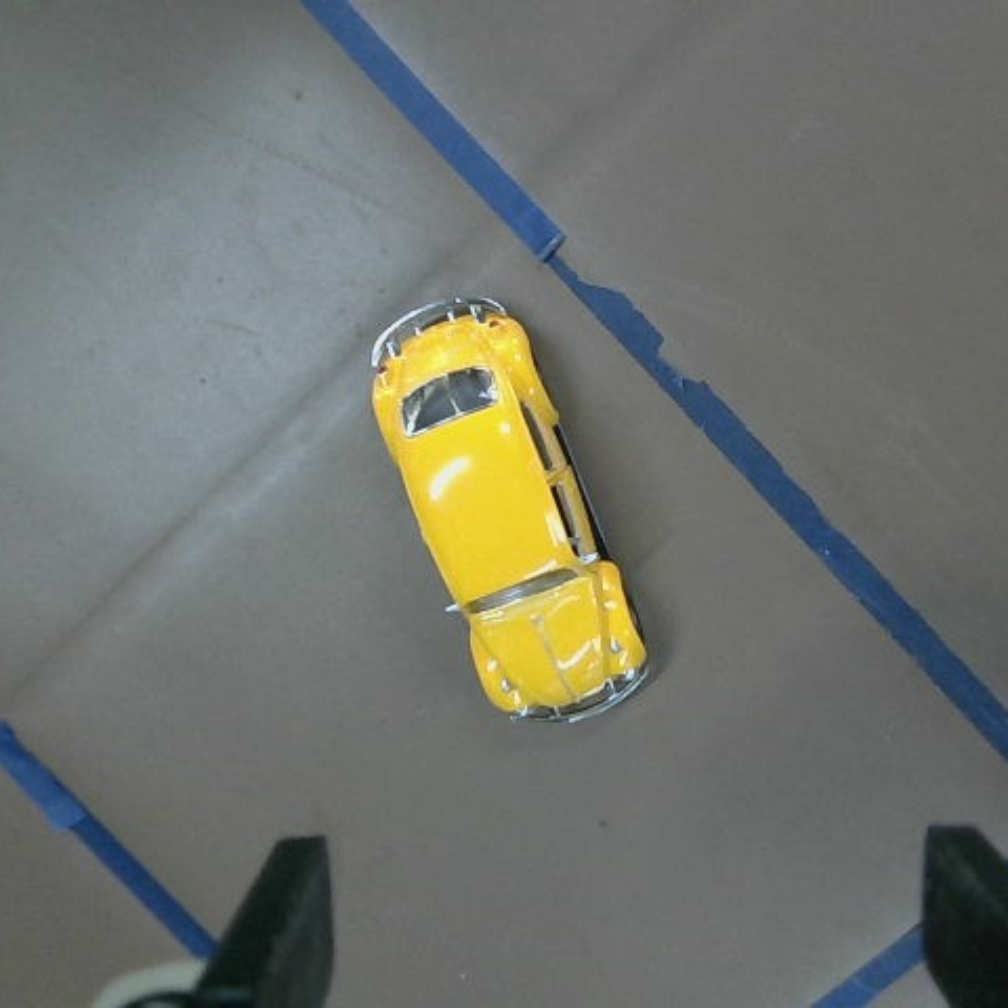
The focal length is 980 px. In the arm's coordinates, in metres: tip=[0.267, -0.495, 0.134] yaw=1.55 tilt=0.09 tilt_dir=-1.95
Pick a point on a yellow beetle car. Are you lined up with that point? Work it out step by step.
Yellow beetle car: pixel (467, 418)
Where the gripper would land: (627, 673)
Error right in the image ~ -0.041 m
Error up in the image ~ 0.073 m
Image right, in the arm's axes = (cos(yaw), sin(yaw)) = (cos(1.55), sin(1.55)) = (0.021, 1.000)
Image up, in the arm's axes = (-sin(yaw), cos(yaw)) = (-1.000, 0.021)
Move = error right * image right + error up * image up = -0.041 * (0.021, 1.000) + 0.073 * (-1.000, 0.021) = (-0.074, -0.039) m
Goal = tip + move = (0.267, -0.495) + (-0.074, -0.039) = (0.193, -0.534) m
Distance to move = sqrt((-0.074)**2 + (-0.039)**2) = 0.084 m
Lined up (within 0.02 m)? 0.084 >= 0.02, so no
